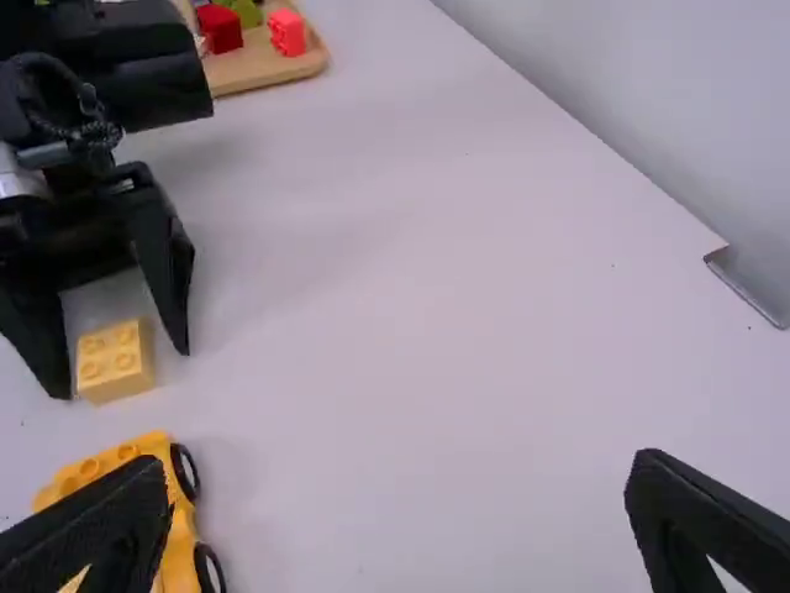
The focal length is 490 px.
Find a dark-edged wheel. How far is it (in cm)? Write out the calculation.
Position in the image: (182, 460)
Edges: (176, 442), (195, 499)
Size in pixels = sqrt((195 - 176)^2 + (499 - 442)^2) = 60 px
True size ≈ 2.7 cm
Distance from the camera = focal length * true size / size in pixels = 490 * 2.7 / 60 = 22.1 cm
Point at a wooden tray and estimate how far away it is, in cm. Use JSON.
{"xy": [253, 67], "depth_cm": 46.2}
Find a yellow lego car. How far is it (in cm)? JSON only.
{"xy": [190, 568], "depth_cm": 18.3}
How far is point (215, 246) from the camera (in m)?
0.327
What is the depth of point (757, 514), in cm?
6.6
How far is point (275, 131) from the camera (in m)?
0.406
